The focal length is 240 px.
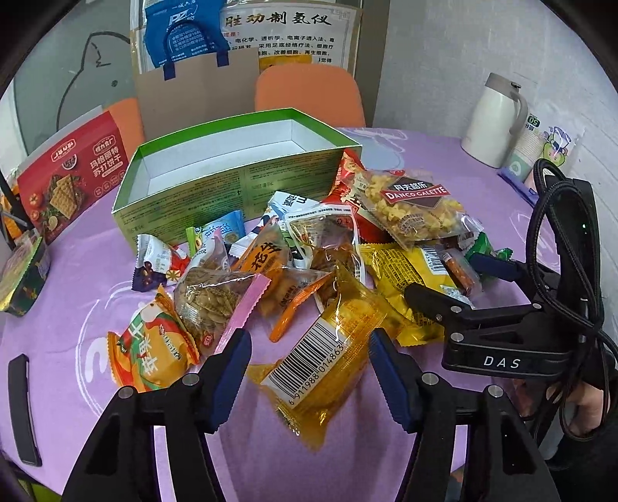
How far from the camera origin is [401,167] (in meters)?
0.358

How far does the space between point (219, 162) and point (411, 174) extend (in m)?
0.296

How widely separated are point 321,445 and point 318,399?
0.143ft

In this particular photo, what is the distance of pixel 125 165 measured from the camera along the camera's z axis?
31.6 centimetres

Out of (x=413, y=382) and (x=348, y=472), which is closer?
(x=413, y=382)

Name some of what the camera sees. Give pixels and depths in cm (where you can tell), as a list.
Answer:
- purple tablecloth (77, 406)
- open green box (216, 166): 33.6 cm
- white jug (494, 120)
- red cracker box (70, 174)
- orange chip bag (155, 348): 13.5 cm
- clear orange packet (328, 355)

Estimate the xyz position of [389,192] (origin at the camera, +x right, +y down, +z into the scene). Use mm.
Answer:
(69, -68, 191)

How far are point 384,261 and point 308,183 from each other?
125mm

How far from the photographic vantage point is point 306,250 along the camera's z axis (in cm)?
19.5

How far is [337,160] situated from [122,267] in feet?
0.892

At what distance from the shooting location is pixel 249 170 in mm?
207

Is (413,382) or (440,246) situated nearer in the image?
(413,382)

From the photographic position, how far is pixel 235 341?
3.98 inches

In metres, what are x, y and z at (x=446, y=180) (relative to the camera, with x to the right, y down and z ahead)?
(0.238, -0.159, 0.346)

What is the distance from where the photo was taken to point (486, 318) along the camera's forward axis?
0.342 feet

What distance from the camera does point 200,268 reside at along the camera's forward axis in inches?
5.93

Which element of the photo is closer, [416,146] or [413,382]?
[413,382]

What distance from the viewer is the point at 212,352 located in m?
0.152
